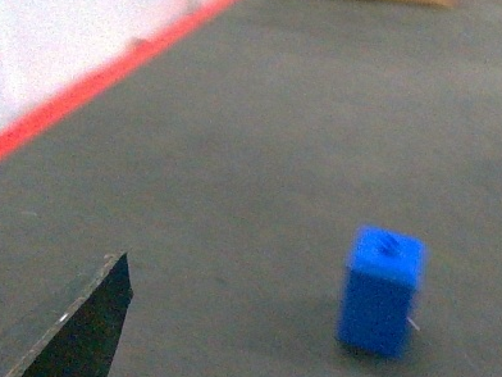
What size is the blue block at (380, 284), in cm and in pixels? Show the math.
Actual span ~ 8.4 cm
Opposite edges: (363, 349), (394, 234)
Span in the image = sqrt((394 - 363)**2 + (349 - 234)**2) = 119 px
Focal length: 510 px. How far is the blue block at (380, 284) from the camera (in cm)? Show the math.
Depth = focal length * actual span / span in the image = 510 * 8.4 / 119 = 36.0 cm
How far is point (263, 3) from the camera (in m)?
1.290
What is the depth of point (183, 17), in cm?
112.1
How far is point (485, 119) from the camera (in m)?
0.729
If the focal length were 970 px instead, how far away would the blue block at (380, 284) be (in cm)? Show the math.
Depth = focal length * actual span / span in the image = 970 * 8.4 / 119 = 68.5 cm
